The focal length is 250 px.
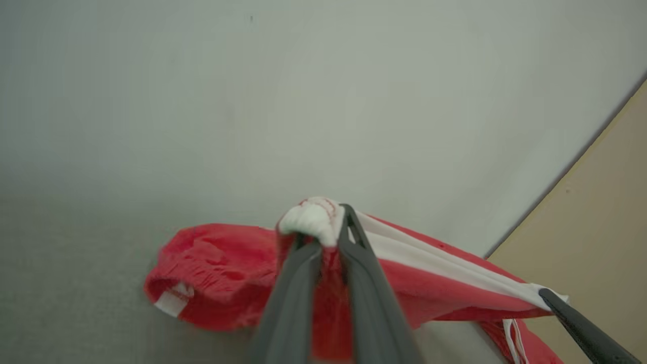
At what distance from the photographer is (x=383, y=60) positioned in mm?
459

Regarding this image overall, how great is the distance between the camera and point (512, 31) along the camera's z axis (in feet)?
1.573

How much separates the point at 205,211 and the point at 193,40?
0.969 ft

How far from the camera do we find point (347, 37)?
0.423 m

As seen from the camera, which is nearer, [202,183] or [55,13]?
[55,13]

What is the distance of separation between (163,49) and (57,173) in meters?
0.263

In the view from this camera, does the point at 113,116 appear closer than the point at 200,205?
Yes

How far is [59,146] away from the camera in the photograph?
0.361 metres

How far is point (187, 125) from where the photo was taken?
409 mm

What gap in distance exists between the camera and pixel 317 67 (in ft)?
1.431

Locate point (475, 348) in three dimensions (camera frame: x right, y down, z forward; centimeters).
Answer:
(21.4, 23.8, 33.0)

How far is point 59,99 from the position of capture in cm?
33.5

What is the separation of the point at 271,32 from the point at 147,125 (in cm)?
24.4

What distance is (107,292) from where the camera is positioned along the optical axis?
0.175 meters

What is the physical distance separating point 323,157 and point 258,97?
0.567 feet

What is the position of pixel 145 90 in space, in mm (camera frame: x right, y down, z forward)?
(-264, -129, 366)

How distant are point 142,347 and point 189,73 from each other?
35.9 cm

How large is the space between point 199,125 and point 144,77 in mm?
101

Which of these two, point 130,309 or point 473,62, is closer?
point 130,309

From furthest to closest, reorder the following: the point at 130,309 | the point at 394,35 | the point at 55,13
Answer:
the point at 394,35, the point at 55,13, the point at 130,309

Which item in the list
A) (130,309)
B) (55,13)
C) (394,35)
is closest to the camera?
(130,309)

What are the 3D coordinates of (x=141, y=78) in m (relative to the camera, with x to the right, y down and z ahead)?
(-0.264, -0.145, 0.357)

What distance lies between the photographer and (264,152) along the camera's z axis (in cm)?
47.5
